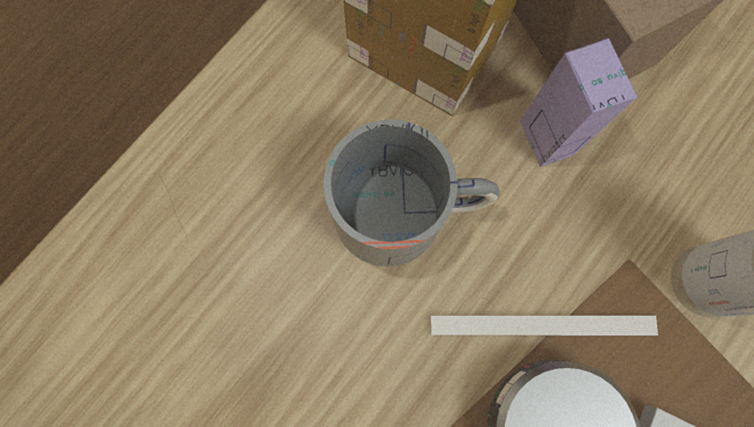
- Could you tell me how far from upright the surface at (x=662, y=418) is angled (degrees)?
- 90°
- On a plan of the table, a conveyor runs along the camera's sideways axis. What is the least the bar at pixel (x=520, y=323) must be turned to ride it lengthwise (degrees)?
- 0°
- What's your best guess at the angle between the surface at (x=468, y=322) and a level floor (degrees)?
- 0°
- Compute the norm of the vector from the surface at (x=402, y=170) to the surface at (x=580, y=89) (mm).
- 134 mm
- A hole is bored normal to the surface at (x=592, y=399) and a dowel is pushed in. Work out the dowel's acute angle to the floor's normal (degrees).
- 0°
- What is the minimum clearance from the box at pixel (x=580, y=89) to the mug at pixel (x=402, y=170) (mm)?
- 49 mm
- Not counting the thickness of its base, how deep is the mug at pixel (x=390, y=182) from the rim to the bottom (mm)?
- 76 mm
